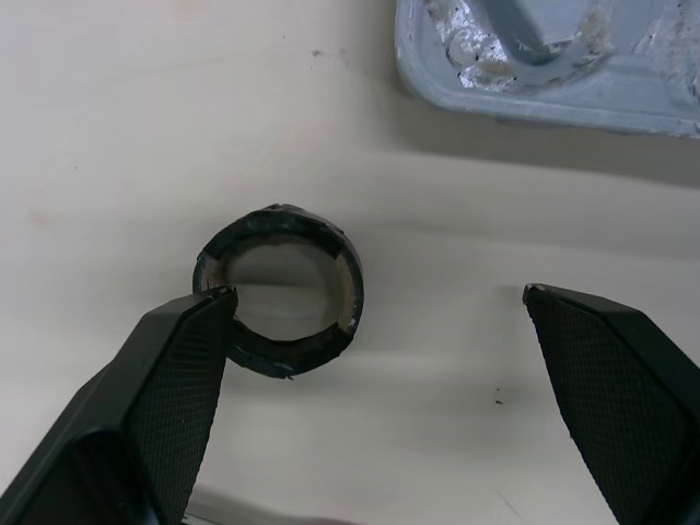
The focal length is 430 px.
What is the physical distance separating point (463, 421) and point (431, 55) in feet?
0.295

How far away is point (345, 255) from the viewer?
102mm

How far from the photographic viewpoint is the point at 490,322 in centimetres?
11.0

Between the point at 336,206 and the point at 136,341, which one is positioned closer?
the point at 136,341

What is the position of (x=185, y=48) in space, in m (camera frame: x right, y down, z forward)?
(-0.041, -0.053, 0.105)

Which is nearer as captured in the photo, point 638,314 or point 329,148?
point 638,314

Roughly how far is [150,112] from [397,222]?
69mm

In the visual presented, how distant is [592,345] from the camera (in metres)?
0.077

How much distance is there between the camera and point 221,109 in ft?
0.349

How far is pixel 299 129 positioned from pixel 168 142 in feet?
0.111

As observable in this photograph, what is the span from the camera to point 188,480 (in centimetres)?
7.4

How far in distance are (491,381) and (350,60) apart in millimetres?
88

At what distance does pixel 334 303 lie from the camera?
0.112m

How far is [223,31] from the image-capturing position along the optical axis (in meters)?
0.104

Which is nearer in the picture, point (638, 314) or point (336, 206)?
point (638, 314)

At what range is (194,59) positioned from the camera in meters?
0.105

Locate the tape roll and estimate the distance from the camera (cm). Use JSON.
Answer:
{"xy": [286, 352], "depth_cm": 10.7}

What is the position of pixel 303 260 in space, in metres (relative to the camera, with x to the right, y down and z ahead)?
(-0.012, 0.000, 0.111)
